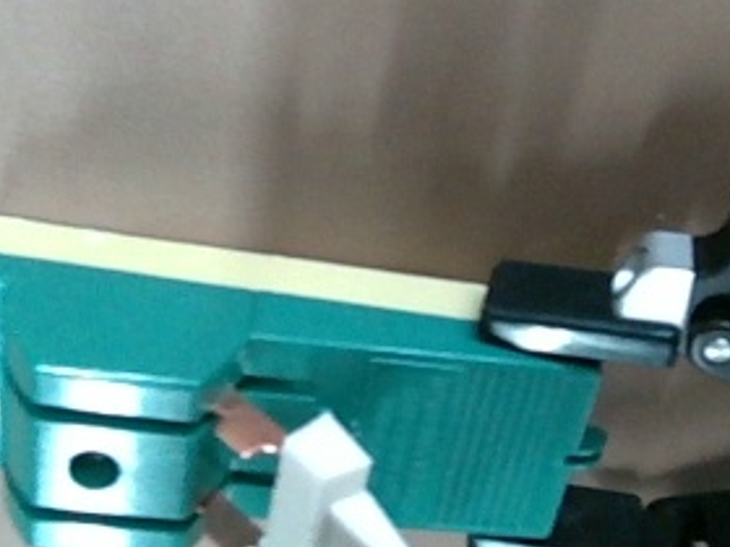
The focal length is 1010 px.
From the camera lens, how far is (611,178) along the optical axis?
20.2cm

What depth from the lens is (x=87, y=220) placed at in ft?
0.666

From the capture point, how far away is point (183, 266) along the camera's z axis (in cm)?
19.6

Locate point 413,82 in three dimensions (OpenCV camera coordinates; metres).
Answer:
(0.009, -0.036, 0.191)

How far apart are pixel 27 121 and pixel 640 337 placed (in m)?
0.121

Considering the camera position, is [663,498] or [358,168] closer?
[358,168]

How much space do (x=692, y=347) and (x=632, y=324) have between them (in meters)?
0.012

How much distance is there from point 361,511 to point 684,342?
0.222 ft

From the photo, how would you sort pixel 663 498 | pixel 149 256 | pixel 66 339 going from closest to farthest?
pixel 66 339
pixel 149 256
pixel 663 498

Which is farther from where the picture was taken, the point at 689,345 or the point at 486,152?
the point at 486,152

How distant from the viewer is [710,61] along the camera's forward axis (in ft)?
0.625

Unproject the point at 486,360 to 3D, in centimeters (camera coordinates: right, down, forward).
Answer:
(2.3, 1.6, 18.8)

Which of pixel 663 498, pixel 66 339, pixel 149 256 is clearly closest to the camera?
pixel 66 339

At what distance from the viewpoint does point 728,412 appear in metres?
0.231

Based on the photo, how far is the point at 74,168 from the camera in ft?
0.649

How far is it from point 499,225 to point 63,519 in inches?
3.91

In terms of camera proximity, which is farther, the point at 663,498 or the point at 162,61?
the point at 663,498

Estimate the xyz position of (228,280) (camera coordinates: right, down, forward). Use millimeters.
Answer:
(-26, 1, 195)

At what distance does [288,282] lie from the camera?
0.197m

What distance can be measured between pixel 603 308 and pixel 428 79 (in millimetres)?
54

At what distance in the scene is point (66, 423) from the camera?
169 millimetres

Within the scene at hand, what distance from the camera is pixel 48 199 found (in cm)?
20.1

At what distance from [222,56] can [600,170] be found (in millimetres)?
77
